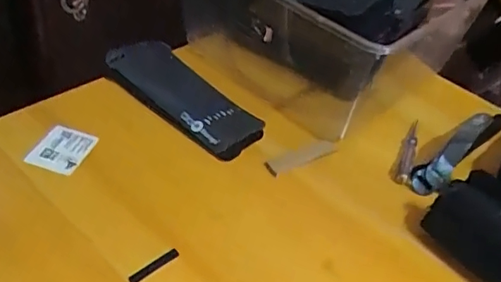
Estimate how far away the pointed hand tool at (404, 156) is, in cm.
58.0
